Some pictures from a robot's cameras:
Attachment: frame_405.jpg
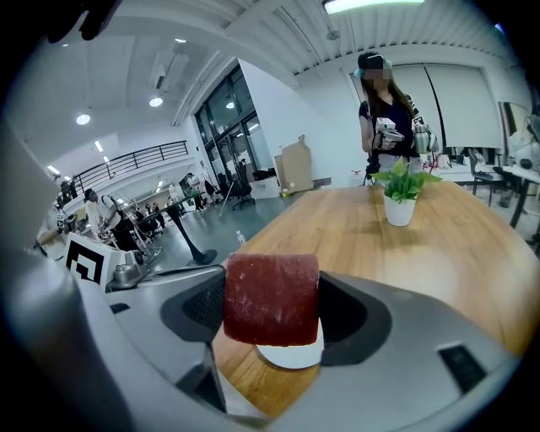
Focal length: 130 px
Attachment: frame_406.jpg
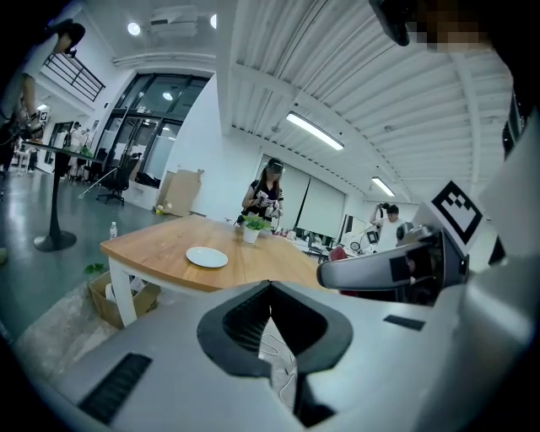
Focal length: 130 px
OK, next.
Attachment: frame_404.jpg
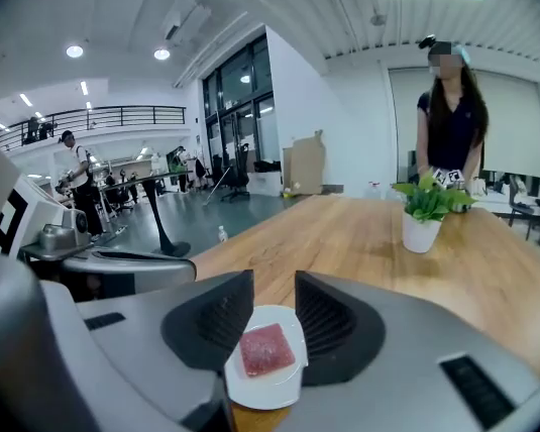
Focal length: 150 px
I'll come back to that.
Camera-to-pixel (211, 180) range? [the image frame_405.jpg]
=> about 5.47 metres
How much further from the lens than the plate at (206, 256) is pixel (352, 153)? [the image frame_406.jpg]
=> about 2.05 metres
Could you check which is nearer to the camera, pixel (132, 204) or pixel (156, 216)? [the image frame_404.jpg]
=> pixel (156, 216)
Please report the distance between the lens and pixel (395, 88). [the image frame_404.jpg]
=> about 1.56 metres
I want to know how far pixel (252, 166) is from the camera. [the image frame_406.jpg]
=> about 3.31 metres
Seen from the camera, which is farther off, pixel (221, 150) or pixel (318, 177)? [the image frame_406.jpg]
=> pixel (318, 177)
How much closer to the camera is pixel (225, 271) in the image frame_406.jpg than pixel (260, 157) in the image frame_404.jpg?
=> 3.70 metres
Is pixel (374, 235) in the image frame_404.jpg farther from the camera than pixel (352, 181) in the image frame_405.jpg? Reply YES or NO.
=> NO
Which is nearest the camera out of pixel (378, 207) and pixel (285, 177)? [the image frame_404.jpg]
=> pixel (378, 207)
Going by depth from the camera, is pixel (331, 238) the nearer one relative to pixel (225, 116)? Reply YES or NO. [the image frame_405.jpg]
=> YES
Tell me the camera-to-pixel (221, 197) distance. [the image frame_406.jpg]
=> about 3.21 metres
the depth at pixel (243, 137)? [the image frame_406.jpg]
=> about 3.13 metres
